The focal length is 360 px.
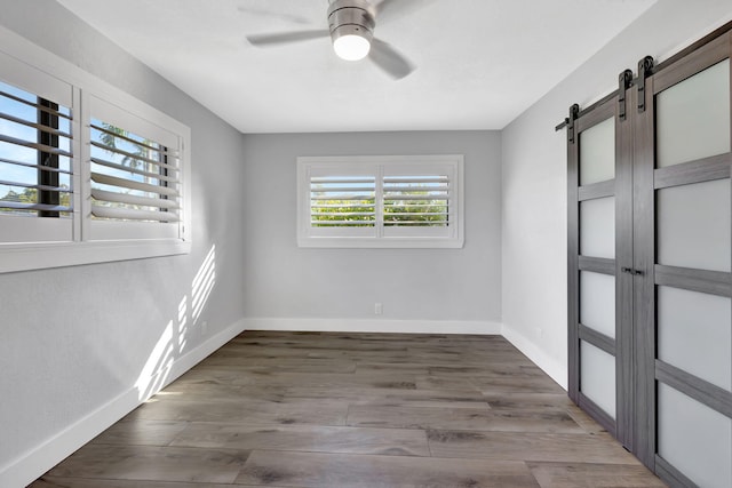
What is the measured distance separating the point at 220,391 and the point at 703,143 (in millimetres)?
3352

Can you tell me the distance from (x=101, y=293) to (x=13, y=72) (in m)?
1.25

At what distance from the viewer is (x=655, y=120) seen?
1.86 meters

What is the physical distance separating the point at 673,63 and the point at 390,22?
1.44m

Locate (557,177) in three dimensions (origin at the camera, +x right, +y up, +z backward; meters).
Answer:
(1.60, 0.55, -3.01)

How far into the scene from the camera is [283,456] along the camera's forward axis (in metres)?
2.02

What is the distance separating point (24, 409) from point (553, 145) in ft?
12.8

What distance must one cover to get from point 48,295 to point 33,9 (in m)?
1.46

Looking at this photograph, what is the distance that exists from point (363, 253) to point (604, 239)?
2.69 m

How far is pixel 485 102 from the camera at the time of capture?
3.44 meters

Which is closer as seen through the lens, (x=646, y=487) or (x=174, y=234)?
(x=646, y=487)

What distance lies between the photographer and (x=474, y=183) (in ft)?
14.5

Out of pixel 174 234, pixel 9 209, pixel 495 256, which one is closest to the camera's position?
pixel 9 209

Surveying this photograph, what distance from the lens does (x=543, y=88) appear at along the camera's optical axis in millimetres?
3117

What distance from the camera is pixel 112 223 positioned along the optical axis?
236 cm

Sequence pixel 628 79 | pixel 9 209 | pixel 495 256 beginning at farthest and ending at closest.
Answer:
pixel 495 256
pixel 628 79
pixel 9 209

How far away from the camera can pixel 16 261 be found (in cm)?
171

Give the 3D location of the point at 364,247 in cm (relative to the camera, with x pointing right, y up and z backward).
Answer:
(-2, -4, -448)

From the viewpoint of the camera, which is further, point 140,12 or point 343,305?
point 343,305

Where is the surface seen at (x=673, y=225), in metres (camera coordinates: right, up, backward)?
(1.50, 0.09, -1.76)

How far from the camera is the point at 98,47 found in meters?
2.24

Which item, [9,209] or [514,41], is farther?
[514,41]

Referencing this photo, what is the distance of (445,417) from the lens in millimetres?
2432
